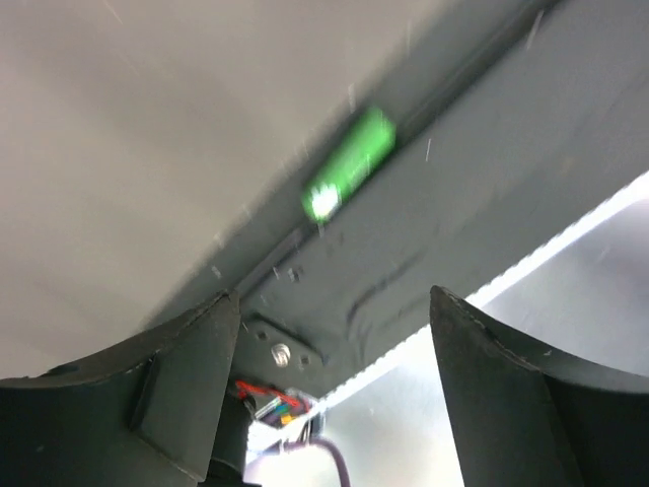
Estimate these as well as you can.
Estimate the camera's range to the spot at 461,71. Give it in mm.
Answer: ~206 millimeters
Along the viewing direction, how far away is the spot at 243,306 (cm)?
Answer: ~27.9 centimeters
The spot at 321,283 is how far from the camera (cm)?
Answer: ~26.8 centimeters
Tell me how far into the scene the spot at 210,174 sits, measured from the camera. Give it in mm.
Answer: ~222 millimeters
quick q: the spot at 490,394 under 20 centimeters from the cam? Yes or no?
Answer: Yes
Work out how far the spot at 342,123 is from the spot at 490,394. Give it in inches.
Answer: ~6.5 inches
